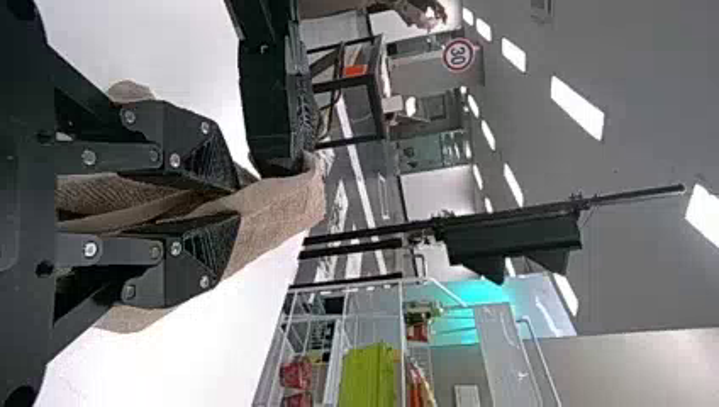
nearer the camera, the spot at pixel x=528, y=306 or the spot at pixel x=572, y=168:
The spot at pixel x=528, y=306
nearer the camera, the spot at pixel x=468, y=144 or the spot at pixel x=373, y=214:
The spot at pixel x=373, y=214
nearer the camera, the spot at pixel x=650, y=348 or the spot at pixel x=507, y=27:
The spot at pixel x=650, y=348
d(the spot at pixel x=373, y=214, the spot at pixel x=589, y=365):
5.3m
